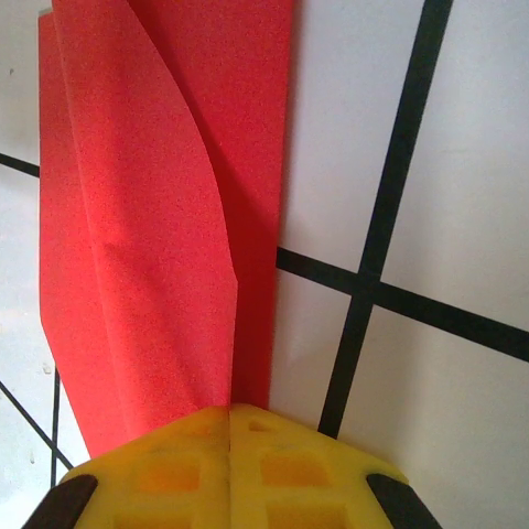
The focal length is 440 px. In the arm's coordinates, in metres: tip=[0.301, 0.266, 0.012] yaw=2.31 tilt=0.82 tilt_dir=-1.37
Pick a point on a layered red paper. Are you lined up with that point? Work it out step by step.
Layered red paper: at (164, 93)
Where the gripper would land if it went straight down: (238, 425)
Gap right in the image: about -0.013 m
Gap up in the image: about 0.072 m
Image right, in the arm's axes = (cos(yaw), sin(yaw)) = (cos(2.31), sin(2.31)) = (-0.674, 0.739)
Image up, in the arm's axes = (-sin(yaw), cos(yaw)) = (-0.739, -0.674)
Move = gap right * image right + gap up * image up = -0.013 * (-0.674, 0.739) + 0.072 * (-0.739, -0.674) = (-0.044, -0.058) m
New position = tip + move = (0.301, 0.266) + (-0.044, -0.058) = (0.257, 0.208) m
Distance to move = sqrt((-0.044)^2 + (-0.058)^2) = 0.073 m
Lined up (within 0.02 m)? 0.073 >= 0.02, so no
